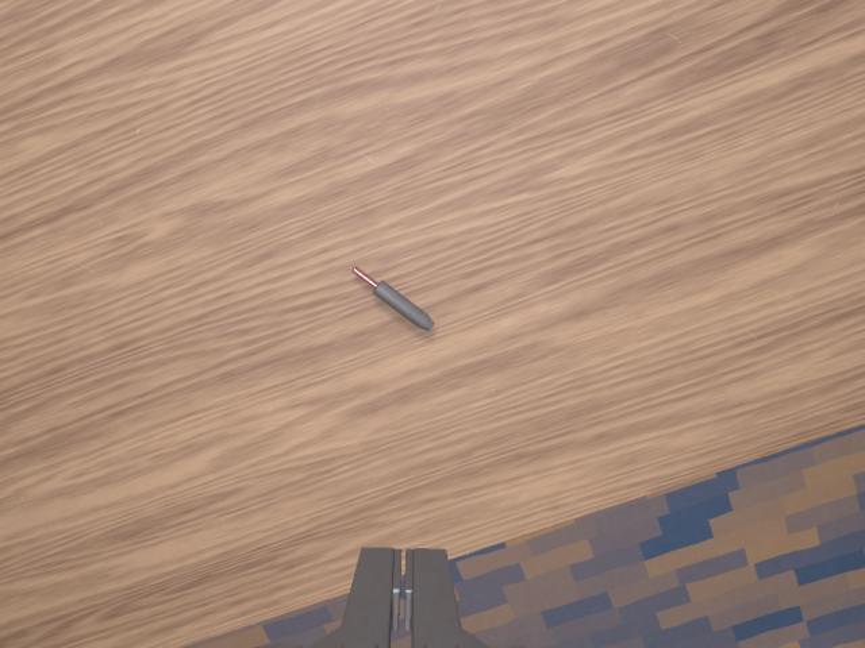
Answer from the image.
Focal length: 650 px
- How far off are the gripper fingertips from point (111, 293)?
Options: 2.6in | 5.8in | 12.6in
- 12.6in
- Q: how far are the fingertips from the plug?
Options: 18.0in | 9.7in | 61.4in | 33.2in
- 9.7in
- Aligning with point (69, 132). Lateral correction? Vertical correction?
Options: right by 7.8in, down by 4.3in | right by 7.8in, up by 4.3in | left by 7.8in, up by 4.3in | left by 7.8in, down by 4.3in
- left by 7.8in, up by 4.3in
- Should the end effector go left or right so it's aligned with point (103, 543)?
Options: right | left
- left
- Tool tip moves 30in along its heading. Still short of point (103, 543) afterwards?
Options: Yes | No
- No
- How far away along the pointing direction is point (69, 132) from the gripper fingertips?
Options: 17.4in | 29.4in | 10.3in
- 10.3in
